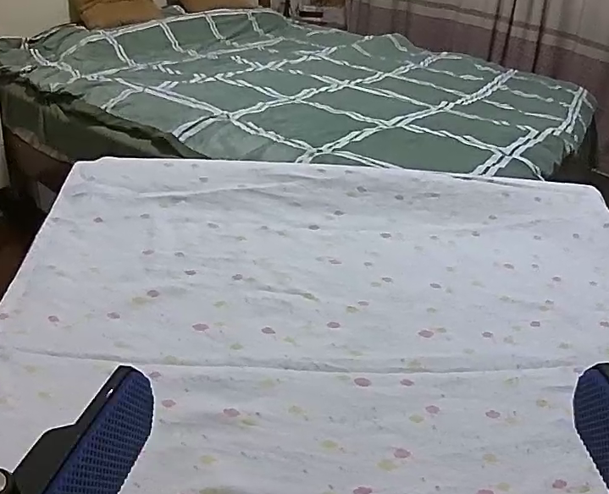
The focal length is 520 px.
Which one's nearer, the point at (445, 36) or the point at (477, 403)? the point at (477, 403)
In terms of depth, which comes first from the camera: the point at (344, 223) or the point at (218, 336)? the point at (218, 336)
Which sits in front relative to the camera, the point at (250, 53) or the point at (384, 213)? the point at (384, 213)
